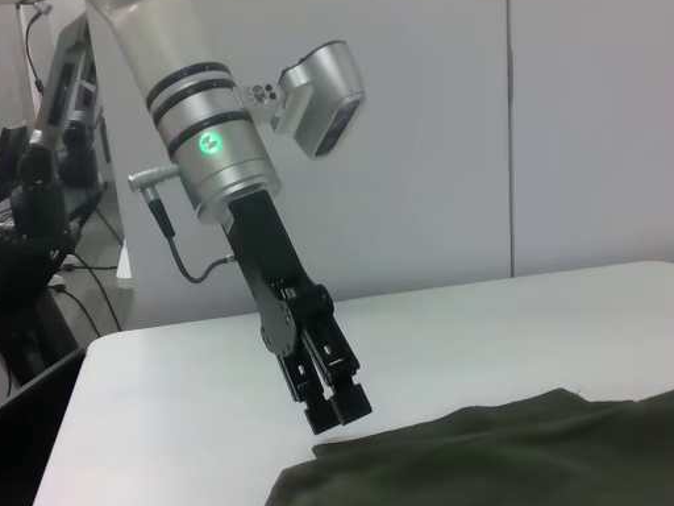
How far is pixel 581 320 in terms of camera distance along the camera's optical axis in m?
0.70

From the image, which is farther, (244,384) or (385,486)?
(244,384)

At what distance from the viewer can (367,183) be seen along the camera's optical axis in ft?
2.68

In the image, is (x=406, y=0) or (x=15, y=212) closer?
(x=406, y=0)

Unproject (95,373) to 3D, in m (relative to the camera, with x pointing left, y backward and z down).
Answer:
(0.204, -0.669, 0.102)

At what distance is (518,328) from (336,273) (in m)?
0.22

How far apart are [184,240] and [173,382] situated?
0.669ft

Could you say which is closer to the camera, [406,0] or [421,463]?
[421,463]

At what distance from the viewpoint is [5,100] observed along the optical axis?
2192mm

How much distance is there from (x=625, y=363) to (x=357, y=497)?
26.6 cm

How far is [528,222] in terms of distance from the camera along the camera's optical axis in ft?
2.80

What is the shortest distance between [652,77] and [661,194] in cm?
12.4

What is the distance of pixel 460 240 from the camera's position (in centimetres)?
84.9

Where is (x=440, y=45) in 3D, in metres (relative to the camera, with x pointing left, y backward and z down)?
(-0.100, -0.791, -0.202)

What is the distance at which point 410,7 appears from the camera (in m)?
0.78

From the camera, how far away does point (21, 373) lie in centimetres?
159.1

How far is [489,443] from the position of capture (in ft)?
1.56
